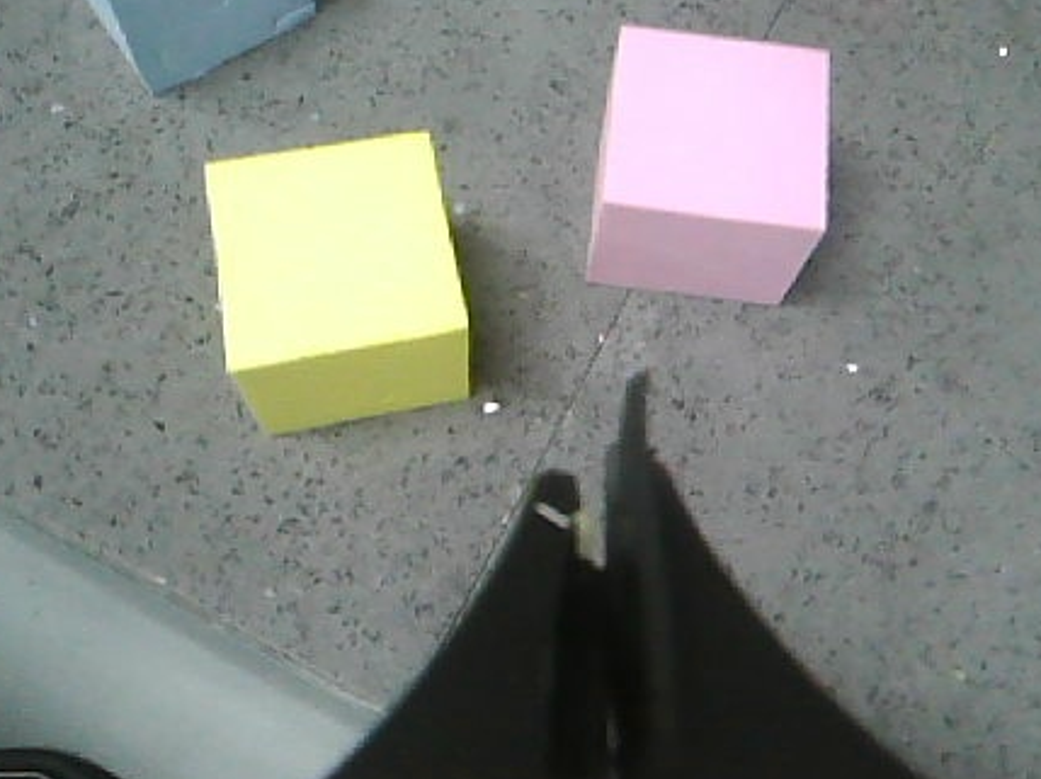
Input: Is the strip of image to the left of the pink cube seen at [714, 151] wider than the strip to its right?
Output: yes
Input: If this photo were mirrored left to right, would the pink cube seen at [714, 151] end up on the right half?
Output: no
